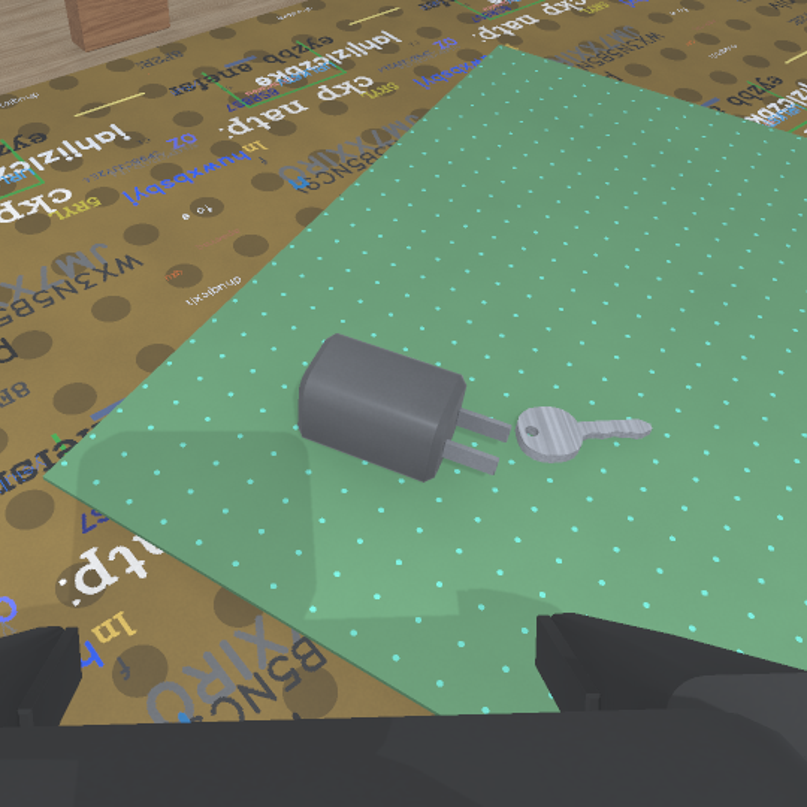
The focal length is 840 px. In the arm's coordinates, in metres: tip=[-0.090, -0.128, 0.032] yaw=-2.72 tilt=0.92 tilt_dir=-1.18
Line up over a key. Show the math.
Key: at (568, 432)
Where the gripper would land if lowered vertically: (301, 758)
Gap right in the image ≈ 0.080 m
Gap up in the image ≈ 0.091 m
Image right, in the arm's axes = (cos(yaw), sin(yaw)) = (cos(-2.72), sin(-2.72)) = (-0.912, -0.409)
Image up, in the arm's axes = (-sin(yaw), cos(yaw)) = (0.409, -0.912)
Move = gap right · image right + gap up · image up = 0.080 · (-0.912, -0.409) + 0.091 · (0.409, -0.912) = (-0.036, -0.116) m
Target = tip + move = (-0.090, -0.128) + (-0.036, -0.116) = (-0.126, -0.244) m
Length of the move = √((-0.036)² + (-0.116)²) = 0.121 m
Already lined up (within 0.02 m)? 0.121 ≥ 0.02, so no
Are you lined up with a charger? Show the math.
Charger: at (390, 410)
Where the gripper would land if lowered vertically: (301, 758)
Gap right in the image ≈ 0.024 m
Gap up in the image ≈ 0.081 m
Image right, in the arm's axes = (cos(yaw), sin(yaw)) = (cos(-2.72), sin(-2.72)) = (-0.912, -0.409)
Image up, in the arm's axes = (-sin(yaw), cos(yaw)) = (0.409, -0.912)
Move = gap right · image right + gap up · image up = 0.024 · (-0.912, -0.409) + 0.081 · (0.409, -0.912) = (0.011, -0.084) m
Target = tip + move = (-0.090, -0.128) + (0.011, -0.084) = (-0.079, -0.212) m
Length of the move = √(0.011² + (-0.084)²) = 0.085 m
Lined up (within 0.02 m)? 0.085 ≥ 0.02, so no
